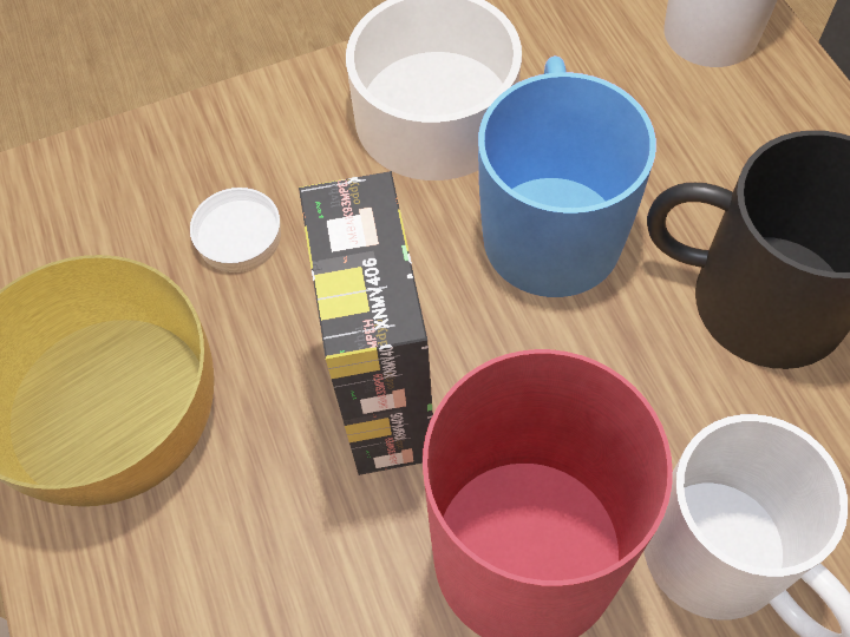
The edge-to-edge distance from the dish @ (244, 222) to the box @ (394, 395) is 63 millimetres.
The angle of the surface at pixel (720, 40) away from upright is 3 degrees.
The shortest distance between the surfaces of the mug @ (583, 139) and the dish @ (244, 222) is 117 millimetres.
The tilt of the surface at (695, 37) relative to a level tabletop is 87 degrees.
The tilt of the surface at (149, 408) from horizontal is 0 degrees.
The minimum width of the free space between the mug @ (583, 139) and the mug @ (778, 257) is 5 millimetres.
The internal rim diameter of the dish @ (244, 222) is 50 millimetres.
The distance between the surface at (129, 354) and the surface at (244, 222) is 104 millimetres.
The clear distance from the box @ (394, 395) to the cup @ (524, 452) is 20 millimetres.
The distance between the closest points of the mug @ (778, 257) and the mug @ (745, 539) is 71 millimetres.
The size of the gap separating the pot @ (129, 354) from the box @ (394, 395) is 62 millimetres.
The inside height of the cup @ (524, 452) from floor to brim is 126 millimetres.
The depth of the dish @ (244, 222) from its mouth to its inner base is 10 millimetres.
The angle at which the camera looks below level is 62 degrees.
